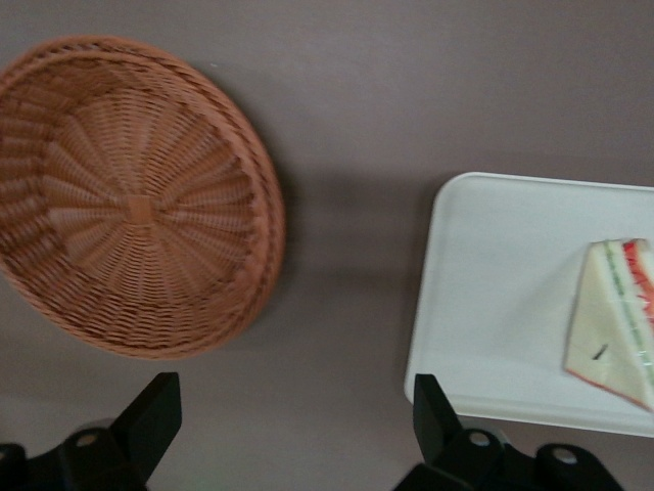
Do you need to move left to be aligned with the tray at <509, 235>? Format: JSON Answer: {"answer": false}
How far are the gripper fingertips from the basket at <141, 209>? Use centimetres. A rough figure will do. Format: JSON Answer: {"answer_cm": 30}
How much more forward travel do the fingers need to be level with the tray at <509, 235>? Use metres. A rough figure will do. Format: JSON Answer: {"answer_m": 0.22}
